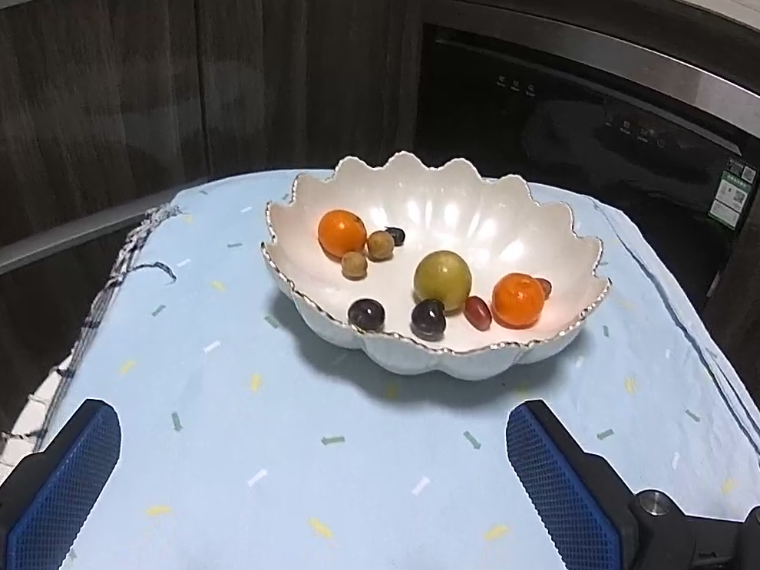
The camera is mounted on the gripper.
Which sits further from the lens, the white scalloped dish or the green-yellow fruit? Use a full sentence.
When the green-yellow fruit and the white scalloped dish are compared by camera distance, the farther is the white scalloped dish.
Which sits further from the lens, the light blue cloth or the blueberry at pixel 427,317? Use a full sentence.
When the blueberry at pixel 427,317 and the light blue cloth are compared by camera distance, the farther is the blueberry.
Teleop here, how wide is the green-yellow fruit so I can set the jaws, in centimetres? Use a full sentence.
For the green-yellow fruit, the width is 4.7 cm.
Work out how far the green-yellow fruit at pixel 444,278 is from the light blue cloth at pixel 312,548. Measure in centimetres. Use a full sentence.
Measured in 3D, the distance from the green-yellow fruit at pixel 444,278 to the light blue cloth at pixel 312,548 is 22.0 cm.
